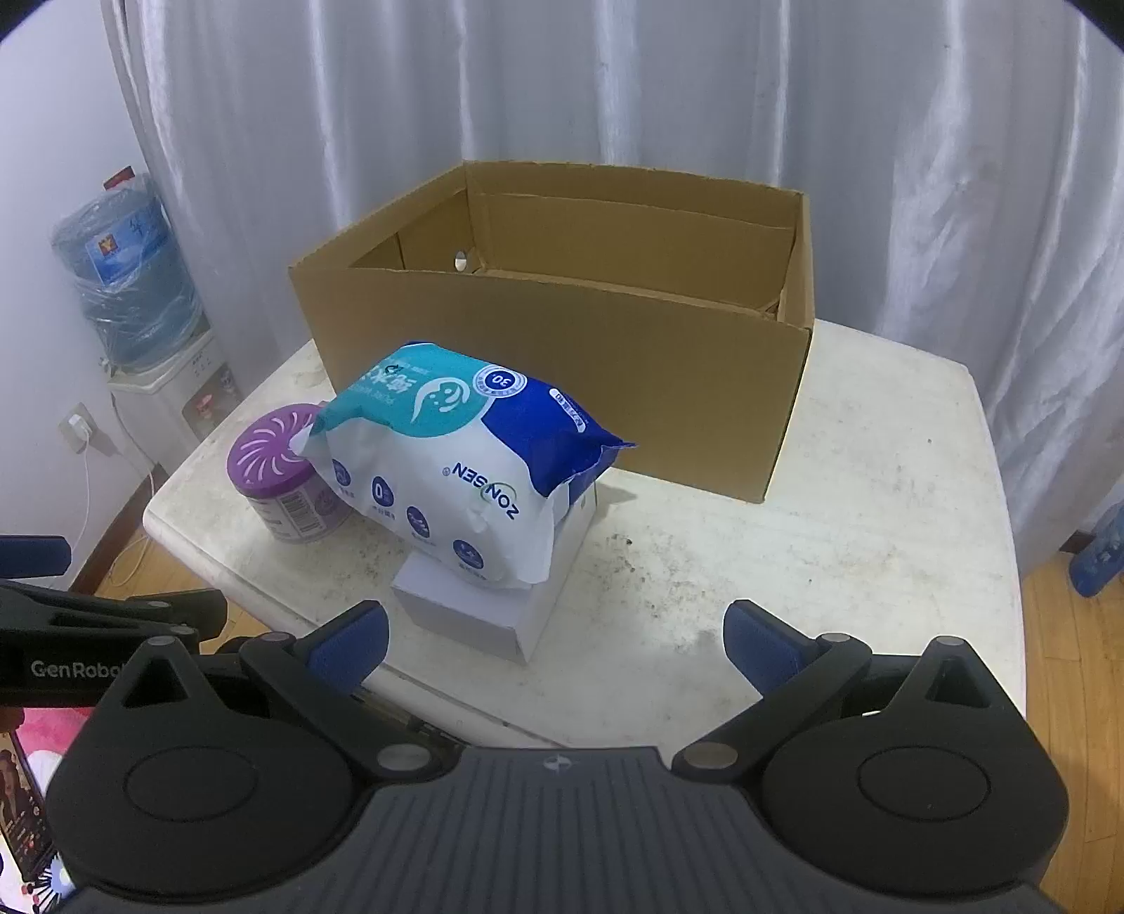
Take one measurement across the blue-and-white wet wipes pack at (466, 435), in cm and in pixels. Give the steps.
Physical size ~ 8.0 cm
Edge pixels: (400, 538), (510, 369)
Apparent size = sqrt((510 - 400)**2 + (538 - 369)**2) = 202 px
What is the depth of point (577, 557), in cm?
24.8
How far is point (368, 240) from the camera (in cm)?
32.8
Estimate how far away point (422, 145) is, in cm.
52.0
